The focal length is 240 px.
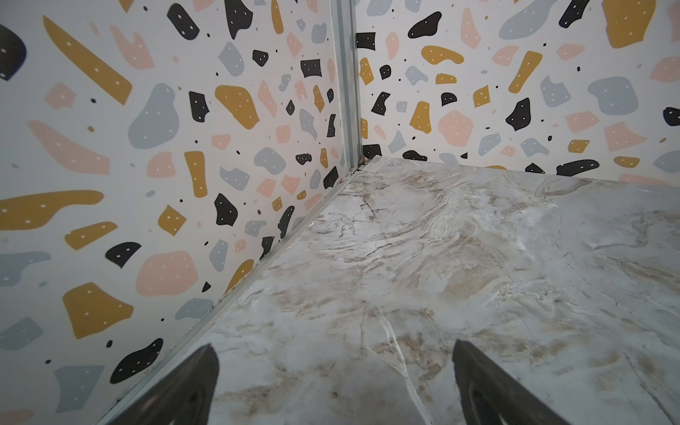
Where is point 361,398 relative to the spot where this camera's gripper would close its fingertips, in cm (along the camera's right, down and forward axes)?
(2.0, 7.2, 8.4)

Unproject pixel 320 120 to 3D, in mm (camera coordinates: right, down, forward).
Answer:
(-28, -178, 443)

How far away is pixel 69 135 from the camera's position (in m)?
0.19

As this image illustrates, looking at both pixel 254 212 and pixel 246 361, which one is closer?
pixel 246 361

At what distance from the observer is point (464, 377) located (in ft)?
0.28

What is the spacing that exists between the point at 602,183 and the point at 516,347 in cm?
31.8

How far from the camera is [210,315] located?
1.037ft

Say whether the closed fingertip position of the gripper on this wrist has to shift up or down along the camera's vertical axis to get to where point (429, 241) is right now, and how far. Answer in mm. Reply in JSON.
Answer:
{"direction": "up", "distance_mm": 30}

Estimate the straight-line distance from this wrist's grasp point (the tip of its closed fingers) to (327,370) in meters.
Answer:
0.12

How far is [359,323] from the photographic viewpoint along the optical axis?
225 millimetres

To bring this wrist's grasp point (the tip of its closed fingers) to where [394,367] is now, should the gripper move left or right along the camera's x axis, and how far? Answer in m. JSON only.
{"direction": "right", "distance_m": 0.048}

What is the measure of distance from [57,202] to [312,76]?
1.161ft

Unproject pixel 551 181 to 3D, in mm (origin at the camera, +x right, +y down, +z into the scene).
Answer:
(328, -59, 362)

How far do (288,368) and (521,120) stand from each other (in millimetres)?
463

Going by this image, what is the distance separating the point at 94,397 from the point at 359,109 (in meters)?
0.54

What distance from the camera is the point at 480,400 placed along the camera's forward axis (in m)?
0.08

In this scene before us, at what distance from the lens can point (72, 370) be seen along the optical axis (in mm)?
213

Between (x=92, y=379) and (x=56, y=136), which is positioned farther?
(x=92, y=379)

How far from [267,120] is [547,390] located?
39.2 centimetres

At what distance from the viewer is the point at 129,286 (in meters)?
0.24

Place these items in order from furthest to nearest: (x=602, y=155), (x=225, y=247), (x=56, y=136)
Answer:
(x=602, y=155), (x=225, y=247), (x=56, y=136)

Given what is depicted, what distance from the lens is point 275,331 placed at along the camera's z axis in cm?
22.9

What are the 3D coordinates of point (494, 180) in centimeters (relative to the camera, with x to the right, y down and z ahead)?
(25.7, -6.5, 38.5)

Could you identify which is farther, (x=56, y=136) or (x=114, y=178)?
(x=114, y=178)

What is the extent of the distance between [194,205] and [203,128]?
8.4 cm

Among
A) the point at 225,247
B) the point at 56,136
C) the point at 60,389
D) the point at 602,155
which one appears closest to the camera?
the point at 56,136

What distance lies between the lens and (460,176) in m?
0.41
